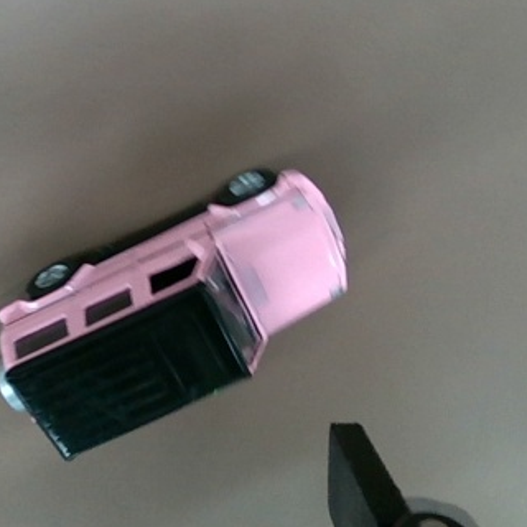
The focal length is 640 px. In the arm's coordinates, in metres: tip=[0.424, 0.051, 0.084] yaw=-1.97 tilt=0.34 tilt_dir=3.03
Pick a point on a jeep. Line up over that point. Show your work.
Jeep: at (170, 312)
Where the gripper would land: (136, 336)
Gap right in the image ~ 0.012 m
Gap up in the image ~ 0.008 m
Image right, in the arm's axes = (cos(yaw), sin(yaw)) = (cos(-1.97), sin(-1.97)) = (-0.389, -0.921)
Image up, in the arm's axes = (-sin(yaw), cos(yaw)) = (0.921, -0.389)
Move = gap right * image right + gap up * image up = 0.012 * (-0.389, -0.921) + 0.008 * (0.921, -0.389) = (0.003, -0.014) m
New position = tip + move = (0.424, 0.051) + (0.003, -0.014) = (0.427, 0.037) m
Distance to move = sqrt(0.003**2 + (-0.014)**2) = 0.014 m
Lined up before the move (within 0.02 m)? 0.014 < 0.02, so yes
